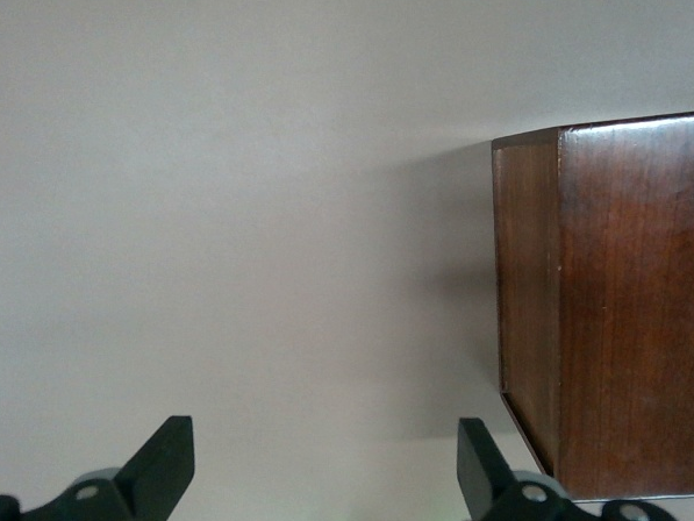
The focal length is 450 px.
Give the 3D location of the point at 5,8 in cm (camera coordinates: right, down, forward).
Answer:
(-41.6, -30.6, 56.0)

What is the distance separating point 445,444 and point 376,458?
4.12 inches

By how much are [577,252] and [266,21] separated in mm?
437

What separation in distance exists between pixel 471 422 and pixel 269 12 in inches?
21.28

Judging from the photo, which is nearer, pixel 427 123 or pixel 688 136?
pixel 688 136

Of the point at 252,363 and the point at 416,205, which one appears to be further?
the point at 252,363

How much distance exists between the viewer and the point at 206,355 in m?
0.64

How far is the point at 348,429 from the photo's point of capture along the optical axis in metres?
0.65

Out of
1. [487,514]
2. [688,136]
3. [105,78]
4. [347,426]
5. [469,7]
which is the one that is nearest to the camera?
[487,514]

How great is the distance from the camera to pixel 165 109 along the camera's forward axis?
0.57 metres

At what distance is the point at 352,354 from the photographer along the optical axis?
0.62 metres

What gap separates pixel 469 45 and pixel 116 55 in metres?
0.43

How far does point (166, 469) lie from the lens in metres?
0.13

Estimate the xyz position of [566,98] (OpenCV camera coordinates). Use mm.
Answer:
(264, -195, 539)

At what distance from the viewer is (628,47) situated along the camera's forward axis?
1.716 feet

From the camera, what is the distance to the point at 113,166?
59.3 cm

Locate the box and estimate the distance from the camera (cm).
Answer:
[629,302], 37.1 cm

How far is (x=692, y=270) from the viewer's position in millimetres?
363
